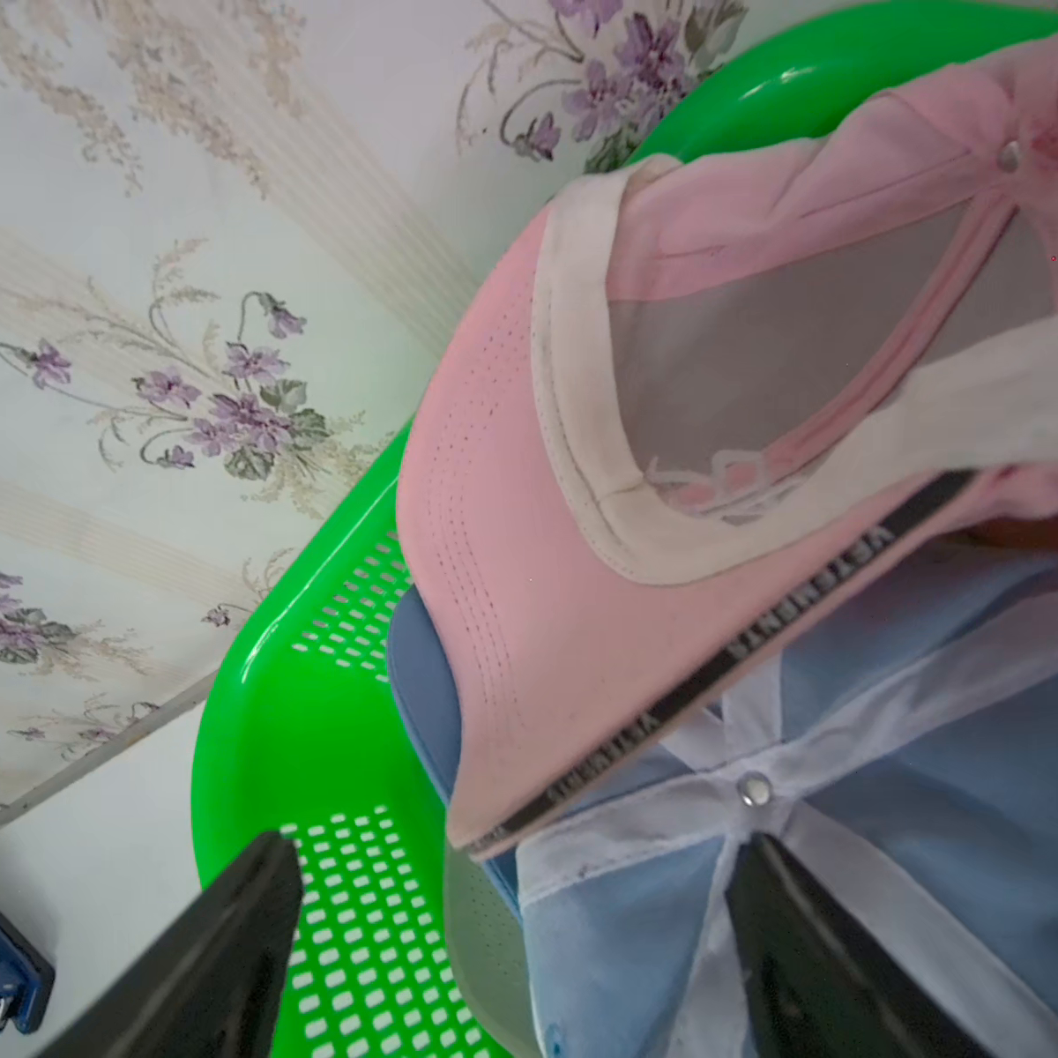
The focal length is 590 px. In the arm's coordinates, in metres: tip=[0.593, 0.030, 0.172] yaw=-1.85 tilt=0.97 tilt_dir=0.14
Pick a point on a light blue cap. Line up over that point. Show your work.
Light blue cap: pixel (979, 871)
Going straight down, the gripper lands at: (624, 842)
Gap right in the image ~ 0.066 m
Gap up in the image ~ -0.002 m
Image right, in the arm's axes = (cos(yaw), sin(yaw)) = (cos(-1.85), sin(-1.85)) = (-0.276, -0.961)
Image up, in the arm's axes = (-sin(yaw), cos(yaw)) = (0.961, -0.276)
Move = gap right * image right + gap up * image up = 0.066 * (-0.276, -0.961) + (-0.002) * (0.961, -0.276) = (-0.020, -0.063) m
New position = tip + move = (0.593, 0.030) + (-0.020, -0.063) = (0.573, -0.033) m
Length of the move = sqrt((-0.020)**2 + (-0.063)**2) = 0.066 m
Already lined up (within 0.02 m)? 0.066 >= 0.02, so no
